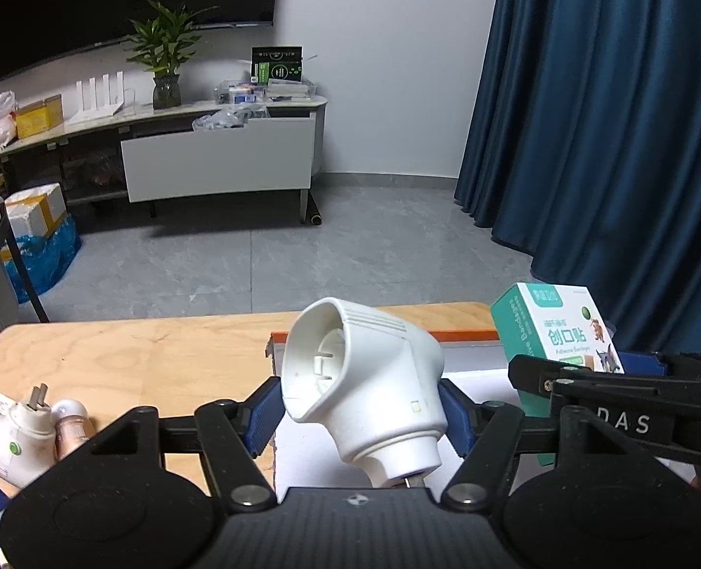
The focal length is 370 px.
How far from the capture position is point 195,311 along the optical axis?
0.906 meters

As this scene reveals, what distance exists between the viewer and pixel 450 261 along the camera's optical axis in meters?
1.237

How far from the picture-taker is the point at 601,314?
3.303 feet

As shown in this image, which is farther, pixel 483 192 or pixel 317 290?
pixel 483 192

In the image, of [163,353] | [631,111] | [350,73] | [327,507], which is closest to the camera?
[327,507]

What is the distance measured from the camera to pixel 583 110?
0.906m

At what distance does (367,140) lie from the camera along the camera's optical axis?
157.5 centimetres

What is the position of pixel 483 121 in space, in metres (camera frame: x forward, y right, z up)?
(1.370, 0.551, 0.693)

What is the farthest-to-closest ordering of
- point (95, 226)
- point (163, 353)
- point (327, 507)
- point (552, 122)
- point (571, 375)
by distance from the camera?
1. point (95, 226)
2. point (552, 122)
3. point (163, 353)
4. point (571, 375)
5. point (327, 507)

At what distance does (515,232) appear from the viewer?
1.339 m

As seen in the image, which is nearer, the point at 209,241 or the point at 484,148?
the point at 209,241

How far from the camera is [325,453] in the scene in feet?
0.781

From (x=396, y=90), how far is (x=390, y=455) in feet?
5.302

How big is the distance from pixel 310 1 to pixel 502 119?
0.897 meters

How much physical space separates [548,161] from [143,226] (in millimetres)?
1522

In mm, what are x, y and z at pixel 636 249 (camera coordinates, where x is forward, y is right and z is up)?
(849, 846, 117)

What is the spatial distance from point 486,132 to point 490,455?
1574 mm

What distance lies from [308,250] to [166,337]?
0.902 metres

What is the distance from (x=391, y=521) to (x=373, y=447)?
0.064 metres

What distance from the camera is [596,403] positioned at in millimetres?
112

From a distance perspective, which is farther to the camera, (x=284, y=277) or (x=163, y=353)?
(x=284, y=277)

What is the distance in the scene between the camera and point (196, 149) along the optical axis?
98.7 cm

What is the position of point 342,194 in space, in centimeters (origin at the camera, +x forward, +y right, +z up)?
(160.5, -3.7, 39.9)
